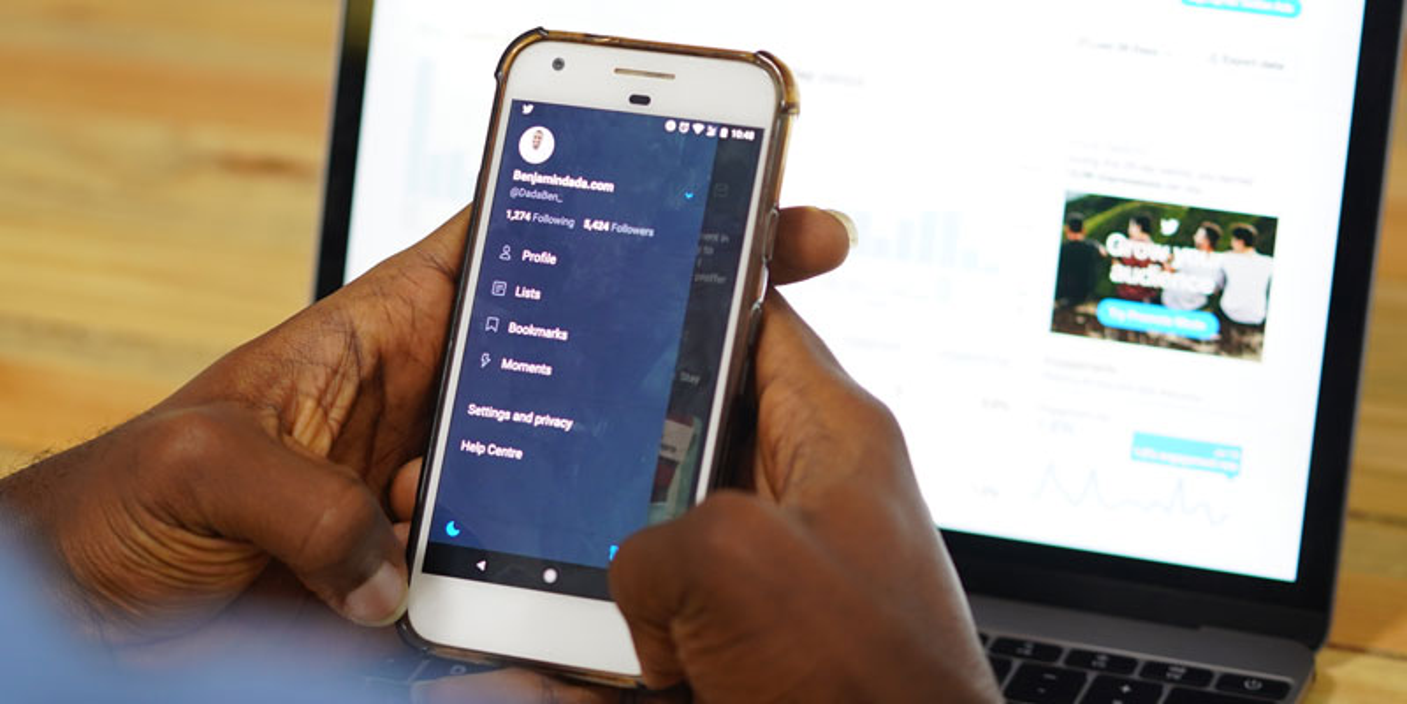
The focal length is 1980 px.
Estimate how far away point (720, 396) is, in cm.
44.3
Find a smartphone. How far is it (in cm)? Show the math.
Location: (591, 337)
Endpoints: (502, 659), (676, 46)
Size in pixels = sqrt((676 - 502)**2 + (659 - 46)**2) = 637 px
Real size ~ 14.5 cm
Depth = focal length * real size / size in pixels = 1980 * 14.5 / 637 = 45.1 cm
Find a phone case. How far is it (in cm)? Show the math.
Location: (741, 330)
Endpoints: (503, 662), (725, 50)
Size in pixels = sqrt((725 - 503)**2 + (662 - 50)**2) = 651 px
Real size ~ 14.7 cm
Depth = focal length * real size / size in pixels = 1980 * 14.7 / 651 = 44.7 cm
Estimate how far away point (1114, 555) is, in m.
0.51
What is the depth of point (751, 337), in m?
0.45
